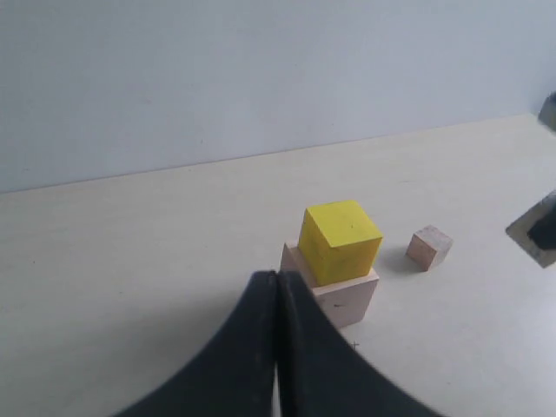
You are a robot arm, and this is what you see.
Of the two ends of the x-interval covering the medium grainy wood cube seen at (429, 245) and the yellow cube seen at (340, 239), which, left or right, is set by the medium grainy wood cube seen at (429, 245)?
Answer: right
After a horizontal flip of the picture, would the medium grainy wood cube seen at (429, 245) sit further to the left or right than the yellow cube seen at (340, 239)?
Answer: left
